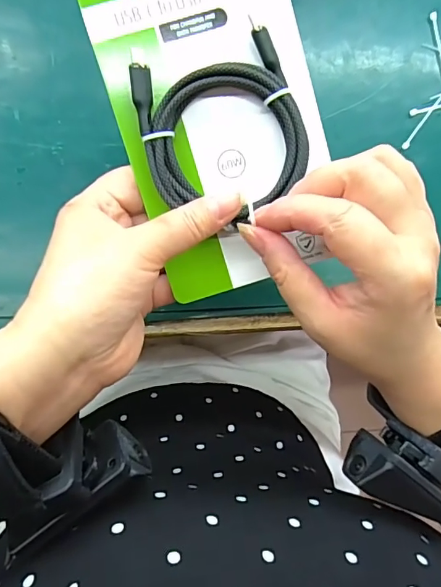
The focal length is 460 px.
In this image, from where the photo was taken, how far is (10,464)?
0.19 m

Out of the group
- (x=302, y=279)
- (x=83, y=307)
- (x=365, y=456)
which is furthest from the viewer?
(x=365, y=456)

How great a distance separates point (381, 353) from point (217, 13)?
184 mm

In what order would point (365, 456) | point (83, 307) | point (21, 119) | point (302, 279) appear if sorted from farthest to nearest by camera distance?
point (21, 119), point (365, 456), point (302, 279), point (83, 307)

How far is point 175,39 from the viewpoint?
0.753 ft

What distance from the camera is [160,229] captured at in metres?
0.21

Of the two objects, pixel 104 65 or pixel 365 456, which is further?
pixel 365 456

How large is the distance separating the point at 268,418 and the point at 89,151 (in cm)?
26.1

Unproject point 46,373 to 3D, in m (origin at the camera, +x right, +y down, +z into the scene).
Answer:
(-0.071, 0.033, 0.189)

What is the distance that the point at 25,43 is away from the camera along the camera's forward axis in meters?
0.31

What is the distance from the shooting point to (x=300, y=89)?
0.24 m

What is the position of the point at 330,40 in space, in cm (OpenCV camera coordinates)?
(8.2, -18.8, 34.5)

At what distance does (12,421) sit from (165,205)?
121mm

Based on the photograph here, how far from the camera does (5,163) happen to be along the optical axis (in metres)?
0.30

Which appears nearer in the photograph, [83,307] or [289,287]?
[83,307]

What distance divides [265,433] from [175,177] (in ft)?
0.81

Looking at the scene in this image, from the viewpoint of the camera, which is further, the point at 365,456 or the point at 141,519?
the point at 365,456

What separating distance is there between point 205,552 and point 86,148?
249mm

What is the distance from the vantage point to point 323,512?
25.9 cm

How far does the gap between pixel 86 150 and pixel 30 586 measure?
248mm

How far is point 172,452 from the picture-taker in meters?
0.32

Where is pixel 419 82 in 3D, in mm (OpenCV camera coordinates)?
(152, -161, 354)

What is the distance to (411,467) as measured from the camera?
0.25 m
